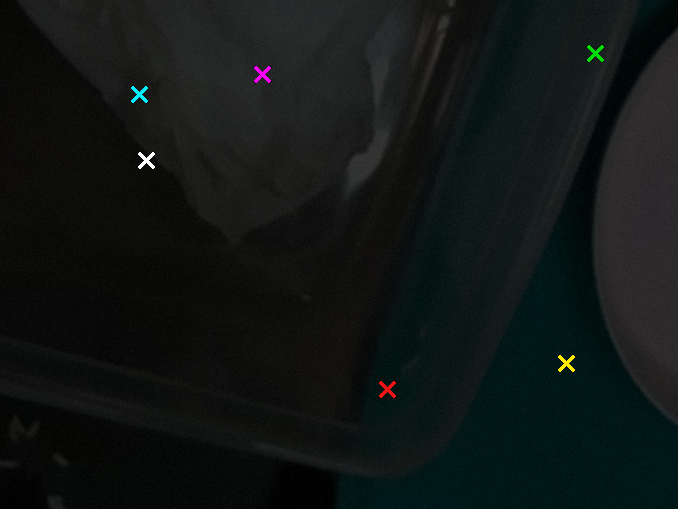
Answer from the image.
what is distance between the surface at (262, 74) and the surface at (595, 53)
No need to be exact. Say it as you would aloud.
ten centimetres
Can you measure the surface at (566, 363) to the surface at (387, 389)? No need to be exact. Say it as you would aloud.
seven centimetres
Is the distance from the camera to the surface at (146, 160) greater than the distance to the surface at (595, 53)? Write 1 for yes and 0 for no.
1
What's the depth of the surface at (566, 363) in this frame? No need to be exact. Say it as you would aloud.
thirty-one centimetres
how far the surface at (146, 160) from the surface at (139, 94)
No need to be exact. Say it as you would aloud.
four centimetres
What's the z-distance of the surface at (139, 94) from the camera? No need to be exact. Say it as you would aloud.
twenty-three centimetres
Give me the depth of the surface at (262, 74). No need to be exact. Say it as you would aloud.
twenty-four centimetres
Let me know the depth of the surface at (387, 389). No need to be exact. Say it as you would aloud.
twenty-nine centimetres
